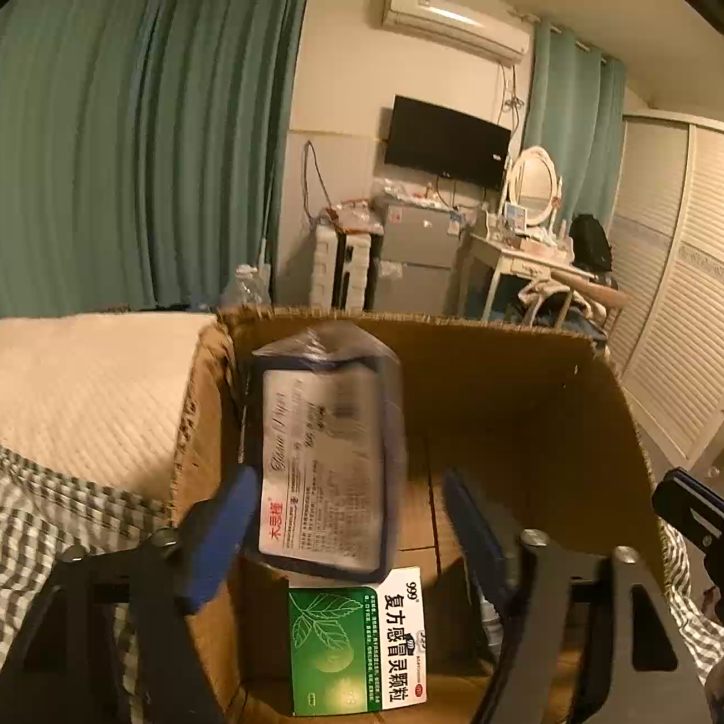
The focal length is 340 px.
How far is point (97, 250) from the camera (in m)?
1.283
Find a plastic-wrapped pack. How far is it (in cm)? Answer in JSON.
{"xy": [325, 446], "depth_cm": 17.1}
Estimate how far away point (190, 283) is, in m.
1.911
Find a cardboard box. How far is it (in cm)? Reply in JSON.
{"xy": [500, 390], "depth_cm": 24.3}
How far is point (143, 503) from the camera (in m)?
0.214
